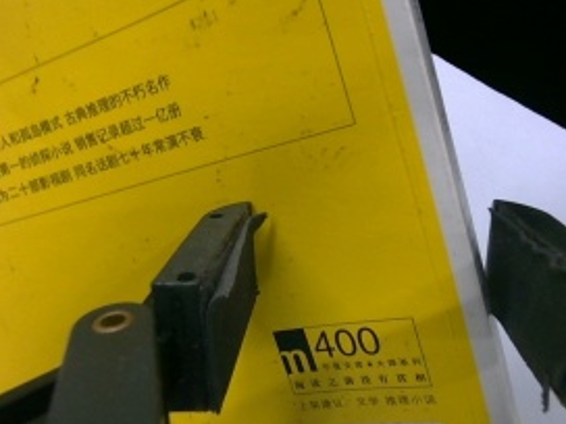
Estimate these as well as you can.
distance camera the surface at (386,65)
9.0cm

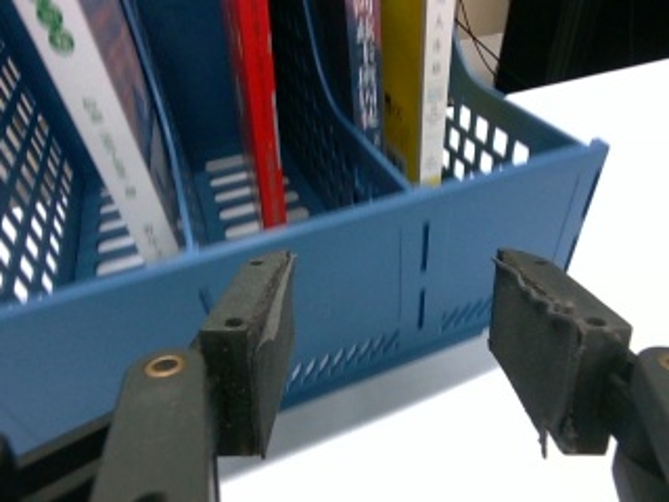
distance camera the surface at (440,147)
24.8cm

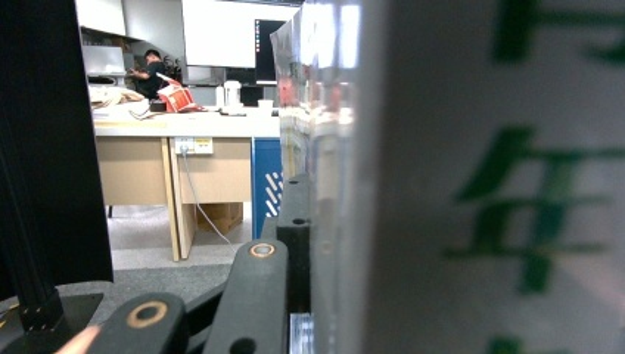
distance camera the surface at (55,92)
104.5cm

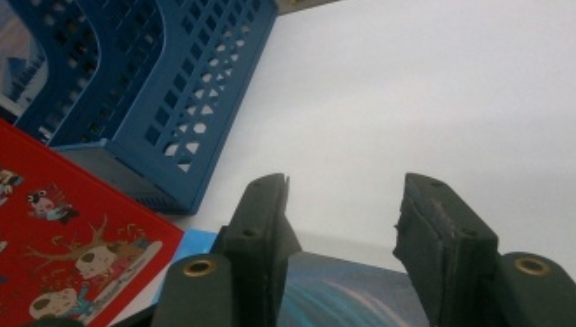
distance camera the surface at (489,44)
27.2cm

